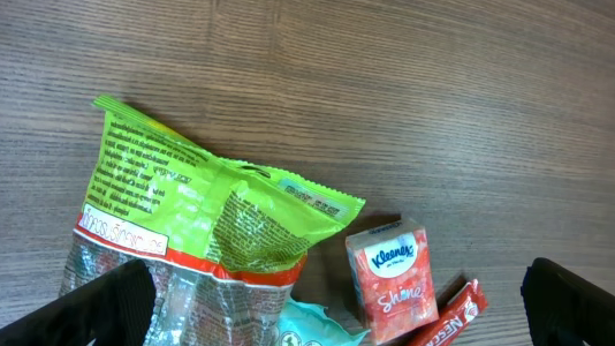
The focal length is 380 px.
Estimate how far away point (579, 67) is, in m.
0.33
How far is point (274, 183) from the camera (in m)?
0.20
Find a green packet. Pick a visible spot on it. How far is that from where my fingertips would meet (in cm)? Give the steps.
Where the fingertips would meet: pixel (336, 279), depth ~ 9.5 cm
Green packet: pixel (197, 210), depth ~ 18.3 cm
Ahead = object depth - fingertip depth = 18.3 - 9.5 = 8.8 cm
Right of the fingertips ~ -6.9 cm
Down from the fingertips ~ -0.3 cm
Total distance = sqrt(ahead**2 + right**2 + down**2) = sqrt(8.8**2 + (-6.9)**2 + (-0.3)**2) = 11.2 cm
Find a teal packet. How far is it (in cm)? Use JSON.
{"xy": [310, 332], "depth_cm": 23.1}
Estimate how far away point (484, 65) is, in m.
0.29
